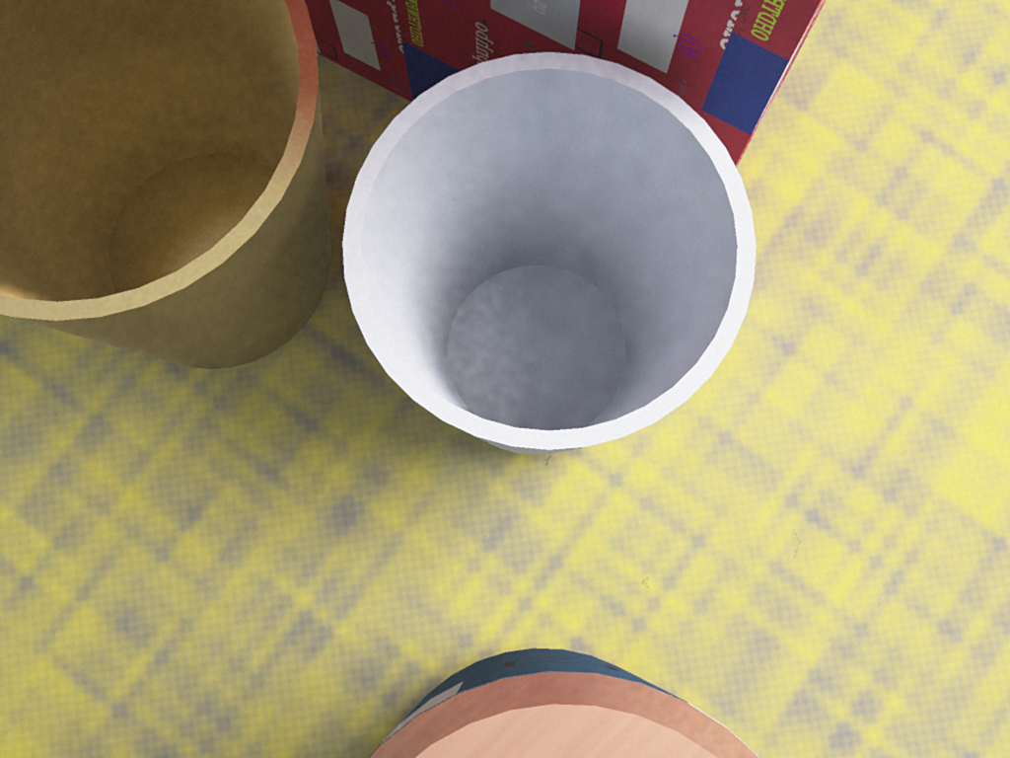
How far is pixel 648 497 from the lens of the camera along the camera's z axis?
0.276 metres

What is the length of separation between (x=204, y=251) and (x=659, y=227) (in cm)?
11.3

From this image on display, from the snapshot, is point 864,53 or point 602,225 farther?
point 864,53

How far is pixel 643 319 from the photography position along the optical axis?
26.0 centimetres

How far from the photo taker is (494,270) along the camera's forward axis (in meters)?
0.279

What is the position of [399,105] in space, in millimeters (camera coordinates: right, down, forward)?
(-26, -67, 294)

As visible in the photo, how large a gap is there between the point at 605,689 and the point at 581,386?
0.121m

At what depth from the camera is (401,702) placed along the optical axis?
26.7 cm

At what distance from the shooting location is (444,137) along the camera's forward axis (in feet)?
0.697

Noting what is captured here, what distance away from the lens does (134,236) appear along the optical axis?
0.930ft

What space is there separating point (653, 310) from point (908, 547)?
0.275ft

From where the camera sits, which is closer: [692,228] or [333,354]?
[692,228]

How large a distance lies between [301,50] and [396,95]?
10.3 cm

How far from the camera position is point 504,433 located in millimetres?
191

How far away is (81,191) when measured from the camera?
267mm

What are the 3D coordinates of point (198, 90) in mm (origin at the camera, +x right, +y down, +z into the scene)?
(-67, -63, 260)

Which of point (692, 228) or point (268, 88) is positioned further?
point (268, 88)
